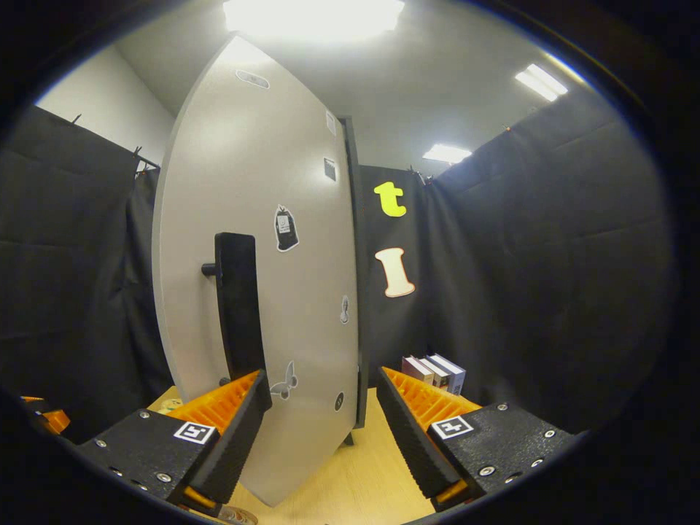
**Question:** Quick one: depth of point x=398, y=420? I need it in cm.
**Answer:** 9.7 centimeters

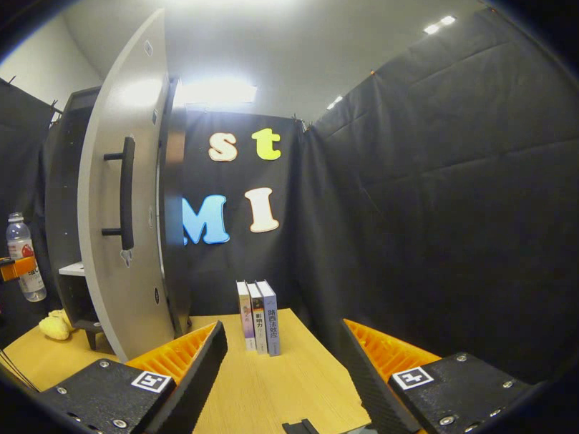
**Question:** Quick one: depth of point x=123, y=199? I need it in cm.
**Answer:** 19.1 centimeters

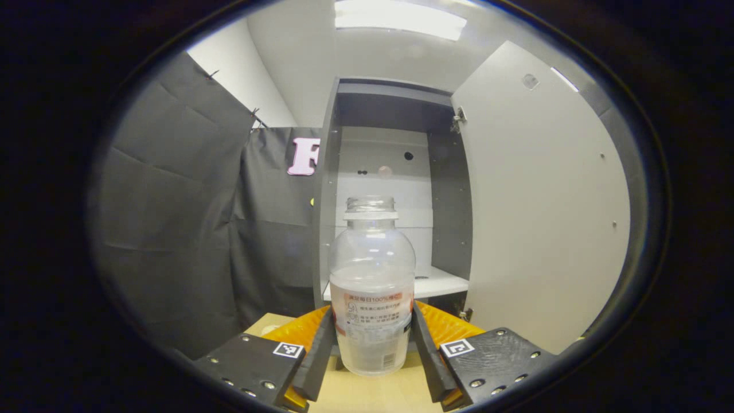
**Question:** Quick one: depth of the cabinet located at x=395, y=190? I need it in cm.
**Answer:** 67.3 centimeters

